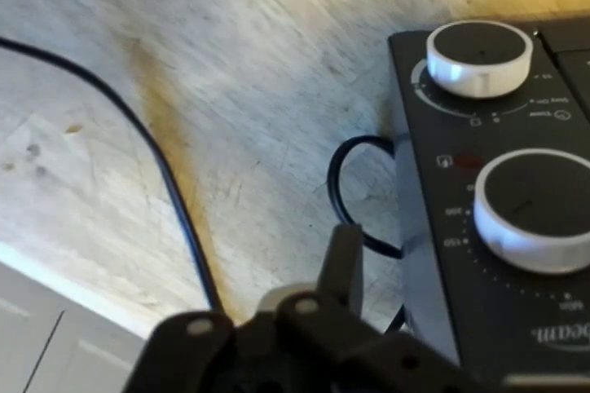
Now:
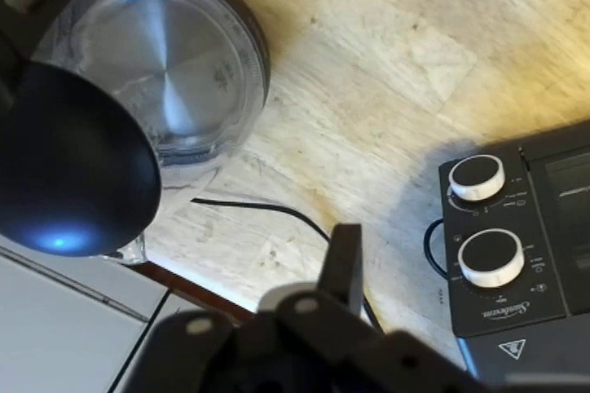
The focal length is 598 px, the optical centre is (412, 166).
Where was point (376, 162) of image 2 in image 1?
[268, 11]
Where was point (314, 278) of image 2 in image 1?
[110, 206]
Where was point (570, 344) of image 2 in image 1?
out of view
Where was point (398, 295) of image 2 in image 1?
[257, 252]
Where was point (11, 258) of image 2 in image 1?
out of view
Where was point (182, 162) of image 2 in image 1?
out of view
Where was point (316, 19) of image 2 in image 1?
out of view
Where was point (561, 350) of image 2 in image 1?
out of view
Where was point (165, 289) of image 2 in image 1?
out of view
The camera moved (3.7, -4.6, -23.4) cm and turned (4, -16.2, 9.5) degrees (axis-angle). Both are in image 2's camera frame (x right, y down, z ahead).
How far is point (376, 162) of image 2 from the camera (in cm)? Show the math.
Same point in image 1: (268, 11)
Lens distortion: small
Without the rotation = (268, 11) rotated by (-4, 16.2, -9.5) degrees = (421, 70)
Parallax in y = 70 − 162 = -92 px
Pixels from centre = 70 − 166 = -96 px
Depth = (focal length × move down − pixels from centre × move ahead) ÷ parallax = (598 × (-4.6) − (-96) × (-23.4)) ÷ (-92) = (-2750.8 − 2246.4) ÷ (-92) = -4997.2 ÷ (-92) = 54.3 cm
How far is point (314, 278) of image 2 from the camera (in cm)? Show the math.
Same point in image 1: (110, 206)
Lens distortion: small
Without the rotation = (110, 206) rotated by (-4, 16.2, -9.5) degrees = (311, 275)
Parallax in x = 311 − 314 = -3 px, too small to triangulate
Depth ≈ 61.0 cm
